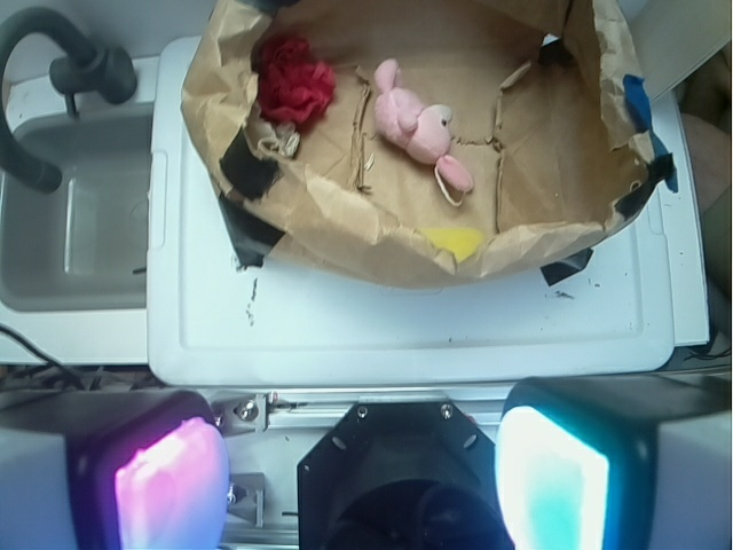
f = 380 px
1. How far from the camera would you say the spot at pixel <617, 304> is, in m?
Approximately 0.281 m.
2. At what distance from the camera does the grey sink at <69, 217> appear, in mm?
Approximately 372 mm.
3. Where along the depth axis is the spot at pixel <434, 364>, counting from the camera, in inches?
Approximately 11.0 in.
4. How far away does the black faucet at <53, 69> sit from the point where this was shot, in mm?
Approximately 299 mm.
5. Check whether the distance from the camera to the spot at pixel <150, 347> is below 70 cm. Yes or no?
Yes.
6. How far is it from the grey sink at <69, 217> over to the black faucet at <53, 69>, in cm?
Approximately 14.3 cm.
